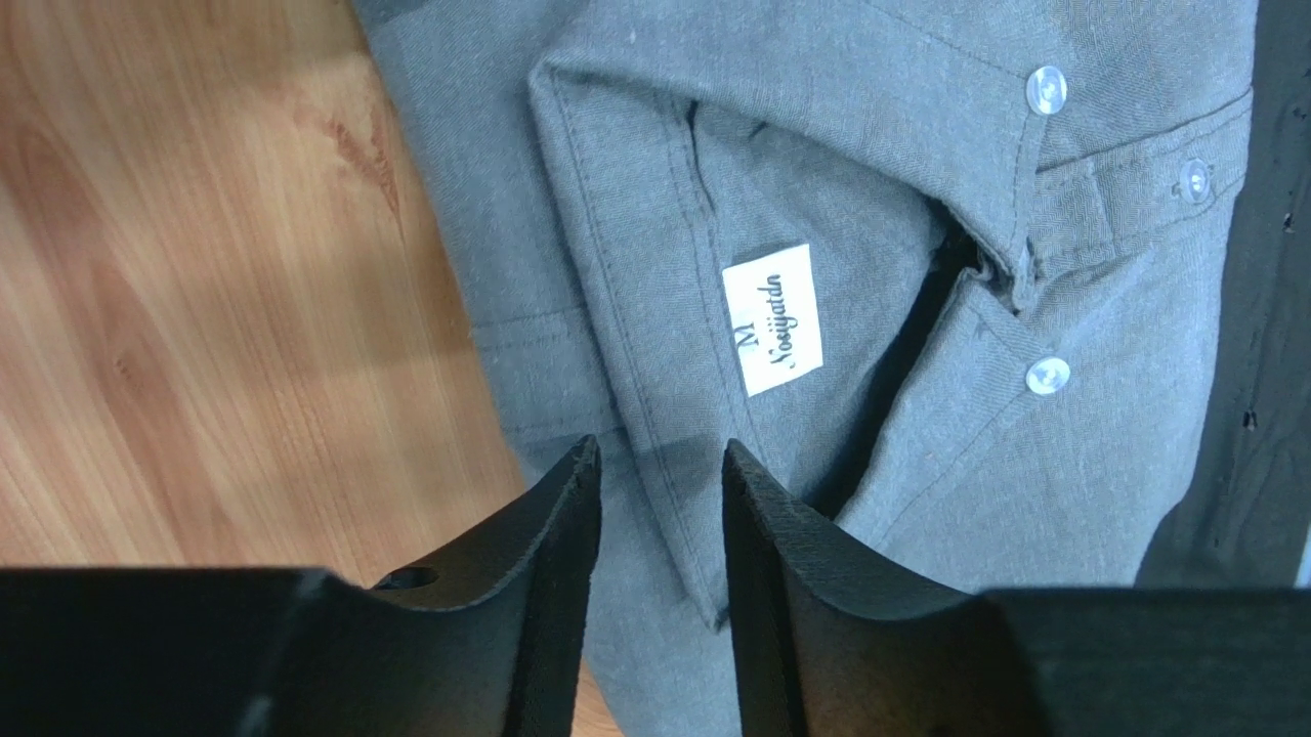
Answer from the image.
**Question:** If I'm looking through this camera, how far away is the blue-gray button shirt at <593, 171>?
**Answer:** Close to 135 mm.

